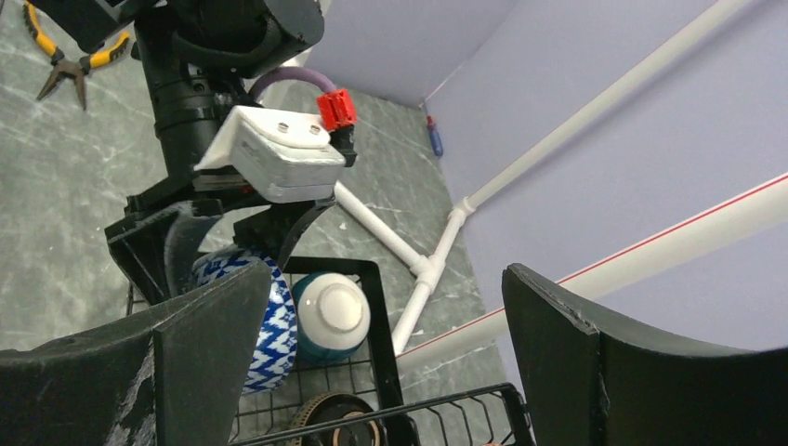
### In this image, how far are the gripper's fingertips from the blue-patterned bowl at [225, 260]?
7.1 inches

